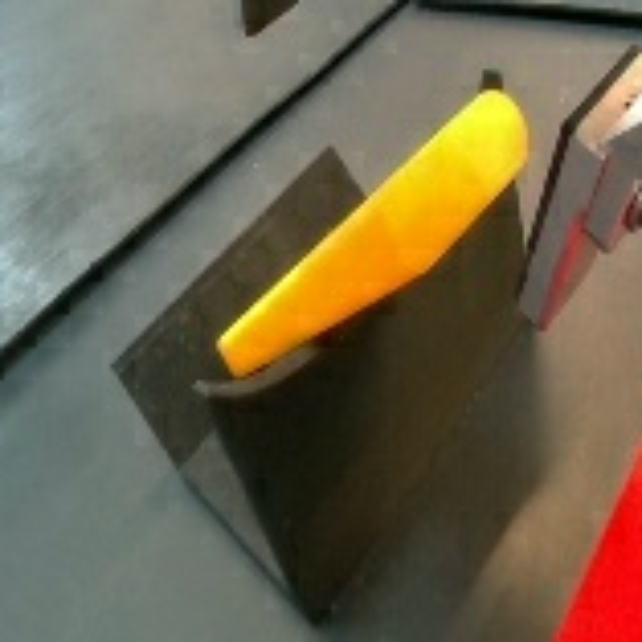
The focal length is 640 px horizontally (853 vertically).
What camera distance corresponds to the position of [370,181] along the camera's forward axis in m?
0.333

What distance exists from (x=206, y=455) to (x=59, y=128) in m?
0.210

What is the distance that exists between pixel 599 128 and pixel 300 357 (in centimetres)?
9.0

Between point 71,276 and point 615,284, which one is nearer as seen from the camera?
point 615,284

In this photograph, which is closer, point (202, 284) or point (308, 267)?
point (308, 267)

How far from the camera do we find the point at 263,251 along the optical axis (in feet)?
0.890

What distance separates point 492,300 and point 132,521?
147 mm

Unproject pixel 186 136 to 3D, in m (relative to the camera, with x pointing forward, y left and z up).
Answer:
(0.393, 0.083, 0.085)

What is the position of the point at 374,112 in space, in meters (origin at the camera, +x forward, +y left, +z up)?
(0.378, -0.032, 0.094)

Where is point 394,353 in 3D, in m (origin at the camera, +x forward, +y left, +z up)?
(0.192, -0.022, -0.007)

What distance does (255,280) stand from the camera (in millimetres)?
268

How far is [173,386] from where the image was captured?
0.251m

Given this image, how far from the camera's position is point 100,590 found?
234 millimetres

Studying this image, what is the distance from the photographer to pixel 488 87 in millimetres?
195

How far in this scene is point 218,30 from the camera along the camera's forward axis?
1.363ft

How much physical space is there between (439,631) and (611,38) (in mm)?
269

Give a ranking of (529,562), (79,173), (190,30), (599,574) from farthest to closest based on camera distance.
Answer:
(190,30) → (79,173) → (529,562) → (599,574)

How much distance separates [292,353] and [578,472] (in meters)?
0.093

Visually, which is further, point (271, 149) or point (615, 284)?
point (271, 149)

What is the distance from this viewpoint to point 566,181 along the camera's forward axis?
0.363ft

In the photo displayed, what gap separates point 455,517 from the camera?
0.658 ft

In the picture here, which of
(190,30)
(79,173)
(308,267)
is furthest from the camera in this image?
(190,30)

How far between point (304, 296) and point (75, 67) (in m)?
0.286
